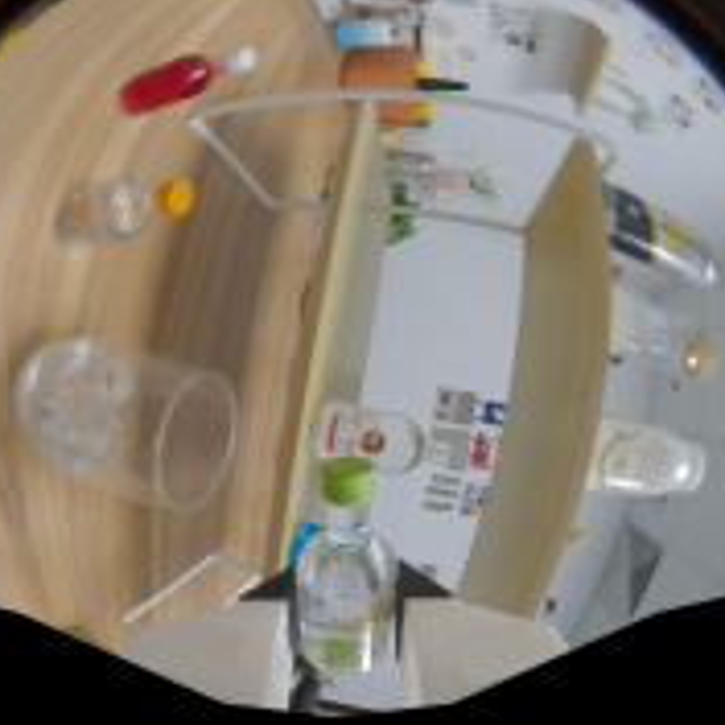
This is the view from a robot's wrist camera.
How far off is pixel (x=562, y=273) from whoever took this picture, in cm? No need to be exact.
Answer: 25
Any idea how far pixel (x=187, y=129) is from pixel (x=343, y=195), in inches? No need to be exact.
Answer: 7
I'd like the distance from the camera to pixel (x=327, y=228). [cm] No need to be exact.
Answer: 20
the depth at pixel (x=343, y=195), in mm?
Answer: 204
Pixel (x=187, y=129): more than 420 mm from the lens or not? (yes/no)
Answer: no
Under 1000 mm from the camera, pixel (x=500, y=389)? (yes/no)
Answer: no
